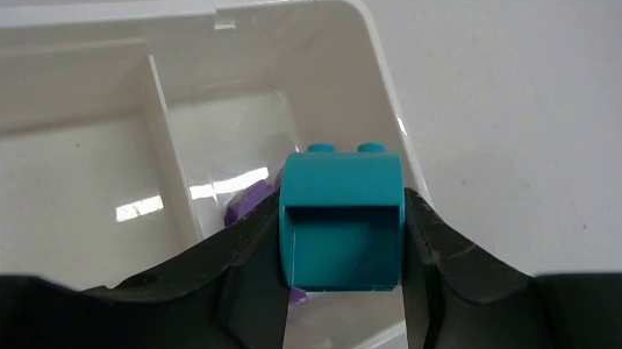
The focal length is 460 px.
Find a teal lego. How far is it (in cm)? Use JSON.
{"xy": [342, 204], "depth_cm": 11.5}
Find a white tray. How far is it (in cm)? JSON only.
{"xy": [149, 161], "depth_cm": 22.8}
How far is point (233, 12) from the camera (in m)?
0.174
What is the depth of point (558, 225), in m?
0.356
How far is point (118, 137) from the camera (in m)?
0.224
